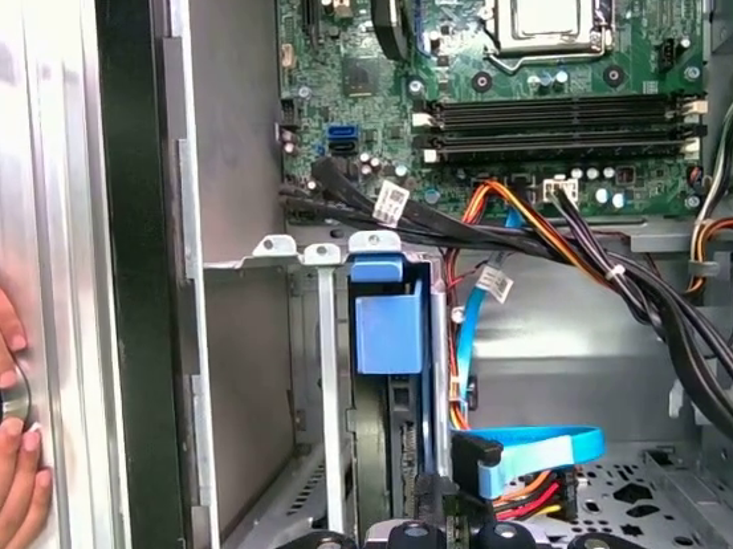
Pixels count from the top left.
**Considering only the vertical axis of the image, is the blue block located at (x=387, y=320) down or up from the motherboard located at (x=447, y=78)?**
down

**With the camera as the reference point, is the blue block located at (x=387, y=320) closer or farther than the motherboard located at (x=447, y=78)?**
closer

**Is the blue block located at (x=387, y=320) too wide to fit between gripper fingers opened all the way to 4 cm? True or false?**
False

